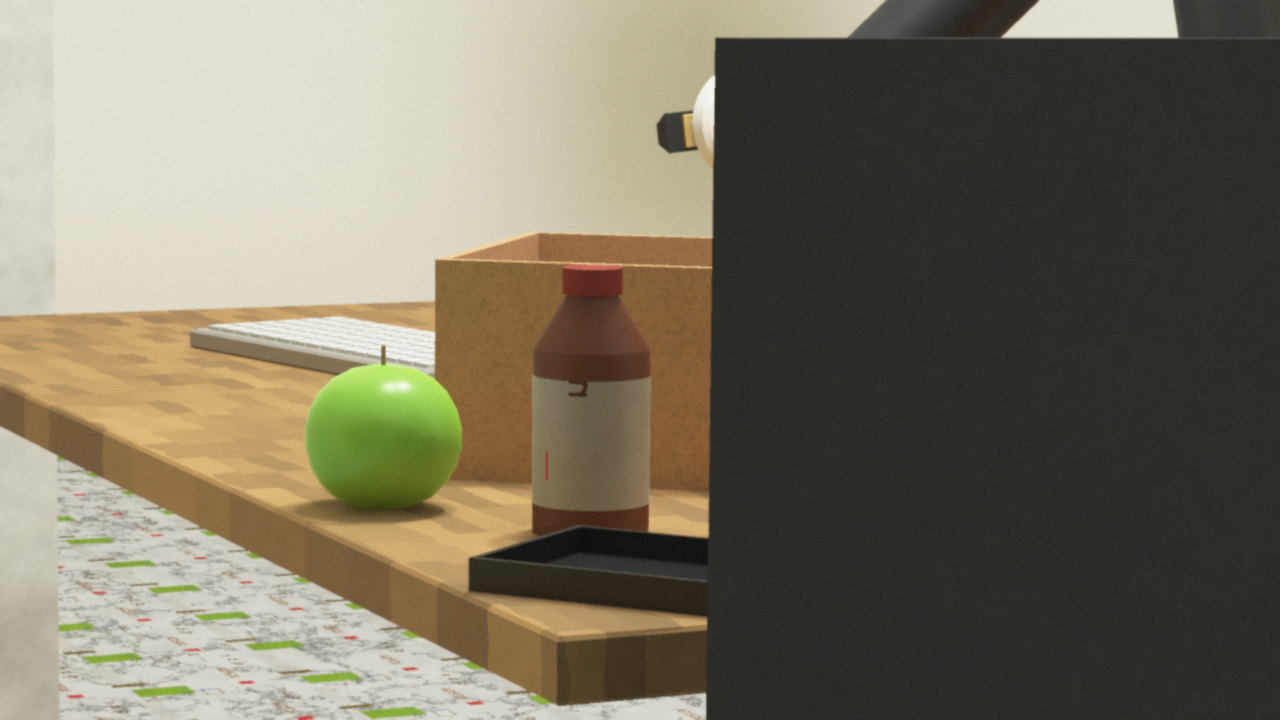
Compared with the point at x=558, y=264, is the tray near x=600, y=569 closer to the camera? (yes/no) yes
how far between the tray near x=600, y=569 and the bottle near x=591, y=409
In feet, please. 0.4 ft
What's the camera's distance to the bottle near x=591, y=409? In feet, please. 5.5 ft
